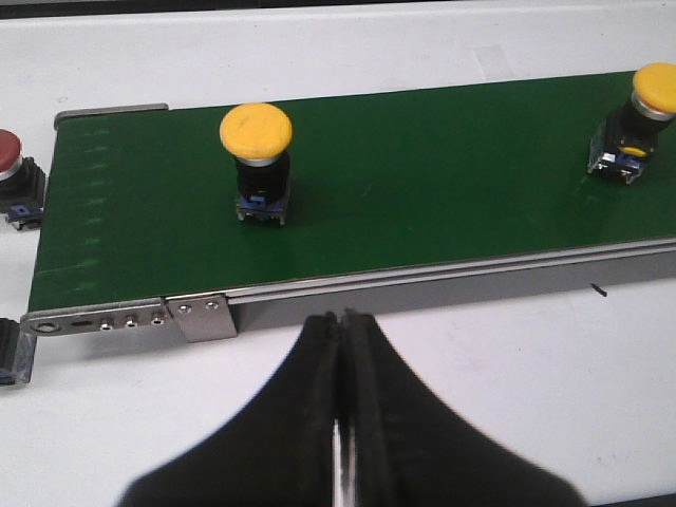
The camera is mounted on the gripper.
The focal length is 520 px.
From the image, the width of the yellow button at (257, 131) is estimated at 3.8 centimetres.
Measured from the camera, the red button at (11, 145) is 34.9 centimetres away.
